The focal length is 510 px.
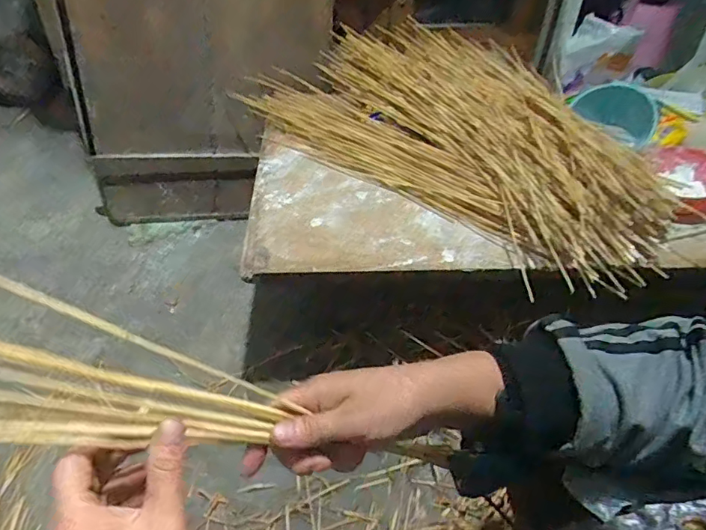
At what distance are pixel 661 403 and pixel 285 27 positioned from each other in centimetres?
111.3

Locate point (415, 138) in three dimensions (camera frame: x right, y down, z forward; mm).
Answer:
(119, -244, 989)

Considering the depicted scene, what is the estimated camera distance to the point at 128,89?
1.242m

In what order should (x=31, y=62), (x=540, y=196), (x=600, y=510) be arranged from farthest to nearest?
(x=31, y=62)
(x=540, y=196)
(x=600, y=510)

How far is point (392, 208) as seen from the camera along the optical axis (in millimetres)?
925

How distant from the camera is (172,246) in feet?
4.289

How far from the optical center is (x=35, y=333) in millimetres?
1089

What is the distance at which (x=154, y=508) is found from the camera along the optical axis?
0.879 ft

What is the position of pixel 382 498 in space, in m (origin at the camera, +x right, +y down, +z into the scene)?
(0.046, 0.367, 0.803)

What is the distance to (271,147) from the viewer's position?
105.2 centimetres

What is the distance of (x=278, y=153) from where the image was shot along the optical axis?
1031mm

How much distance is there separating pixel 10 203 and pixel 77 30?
45.4cm

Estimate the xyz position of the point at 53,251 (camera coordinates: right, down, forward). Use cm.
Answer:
(-70.7, -3.3, 121.1)

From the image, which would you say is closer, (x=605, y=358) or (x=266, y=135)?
(x=605, y=358)

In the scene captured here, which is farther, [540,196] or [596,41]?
[596,41]

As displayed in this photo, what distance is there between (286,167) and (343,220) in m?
0.191

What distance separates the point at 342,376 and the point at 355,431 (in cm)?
3.9

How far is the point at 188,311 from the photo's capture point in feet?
3.115

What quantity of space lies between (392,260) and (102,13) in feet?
2.810

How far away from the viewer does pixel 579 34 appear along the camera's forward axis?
1831 millimetres

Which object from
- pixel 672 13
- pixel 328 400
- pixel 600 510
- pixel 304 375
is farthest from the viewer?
pixel 672 13

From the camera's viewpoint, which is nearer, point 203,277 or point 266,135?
point 266,135

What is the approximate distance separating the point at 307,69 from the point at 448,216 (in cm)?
50.2
